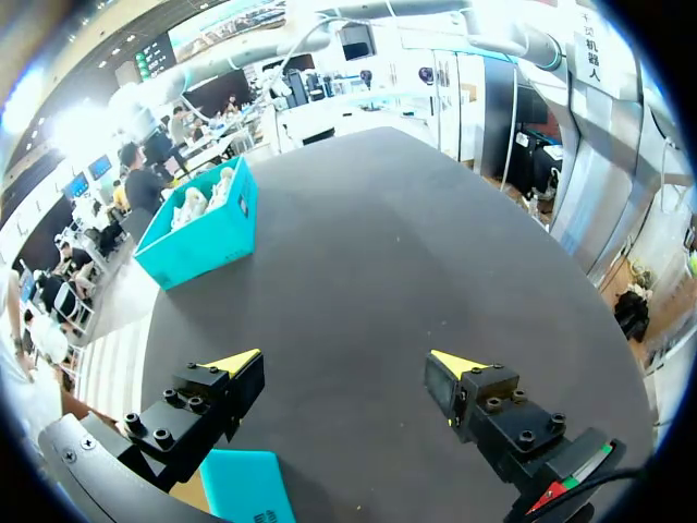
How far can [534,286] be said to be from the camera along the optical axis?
0.31m

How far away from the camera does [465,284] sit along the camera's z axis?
344mm

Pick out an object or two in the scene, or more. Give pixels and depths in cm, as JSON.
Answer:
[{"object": "shoebox", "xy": [208, 223], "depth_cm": 40.8}]

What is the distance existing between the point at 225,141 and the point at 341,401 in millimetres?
2549

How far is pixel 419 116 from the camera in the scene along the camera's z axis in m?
3.38

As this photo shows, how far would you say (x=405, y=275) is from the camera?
38.2 centimetres

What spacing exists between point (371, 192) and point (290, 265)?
0.28m

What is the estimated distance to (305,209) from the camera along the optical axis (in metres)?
0.57

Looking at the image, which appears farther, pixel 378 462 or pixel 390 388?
pixel 390 388

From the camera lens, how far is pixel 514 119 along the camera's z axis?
108.7 cm

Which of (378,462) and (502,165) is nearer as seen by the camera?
(378,462)

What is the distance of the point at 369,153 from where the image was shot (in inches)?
29.58

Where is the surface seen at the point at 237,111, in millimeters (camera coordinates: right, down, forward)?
(-2133, -3058, 3415)

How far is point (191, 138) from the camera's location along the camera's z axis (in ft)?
8.60

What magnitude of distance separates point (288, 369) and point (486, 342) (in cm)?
29.1

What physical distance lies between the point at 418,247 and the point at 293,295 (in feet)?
0.80

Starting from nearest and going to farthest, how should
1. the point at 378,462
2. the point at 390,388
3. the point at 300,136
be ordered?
1. the point at 378,462
2. the point at 390,388
3. the point at 300,136

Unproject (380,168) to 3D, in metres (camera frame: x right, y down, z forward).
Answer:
(0.105, -0.301, 0.655)
